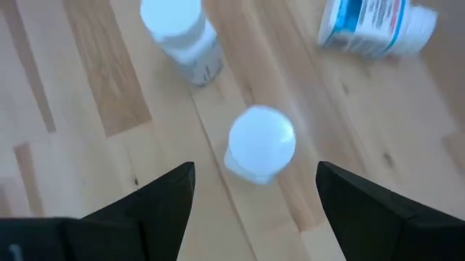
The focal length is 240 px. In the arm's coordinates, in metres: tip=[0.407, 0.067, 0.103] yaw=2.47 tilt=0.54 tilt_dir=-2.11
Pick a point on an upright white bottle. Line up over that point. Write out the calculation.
Upright white bottle: at (259, 147)
Going straight down, the gripper lands at: (258, 173)
Gap right in the image ≈ 0.001 m
Gap up in the image ≈ 0.015 m
Image right, in the arm's axes = (cos(yaw), sin(yaw)) = (cos(2.47), sin(2.47)) = (-0.783, 0.622)
Image up, in the arm's axes = (-sin(yaw), cos(yaw)) = (-0.622, -0.783)
Move = gap right × image right + gap up × image up = 0.001 × (-0.783, 0.622) + 0.015 × (-0.622, -0.783) = (-0.010, -0.011) m
New position = tip + move = (0.407, 0.067) + (-0.010, -0.011) = (0.397, 0.056) m
Length of the move = √((-0.010)² + (-0.011)²) = 0.015 m
Lined up to begin with (within 0.02 m)? 0.015 < 0.02, so yes
